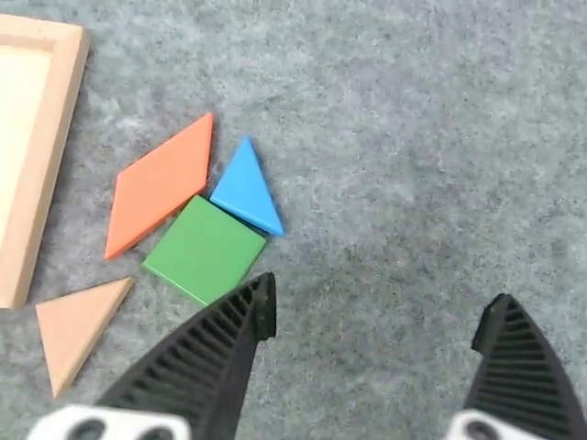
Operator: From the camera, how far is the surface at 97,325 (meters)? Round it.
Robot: 0.16 m
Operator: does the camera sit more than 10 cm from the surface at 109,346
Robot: yes
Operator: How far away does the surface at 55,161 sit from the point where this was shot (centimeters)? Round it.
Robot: 17 cm
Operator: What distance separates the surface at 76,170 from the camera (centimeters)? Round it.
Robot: 18 cm
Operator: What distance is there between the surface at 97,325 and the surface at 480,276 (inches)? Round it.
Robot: 6 in
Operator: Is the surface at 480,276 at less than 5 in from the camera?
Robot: no
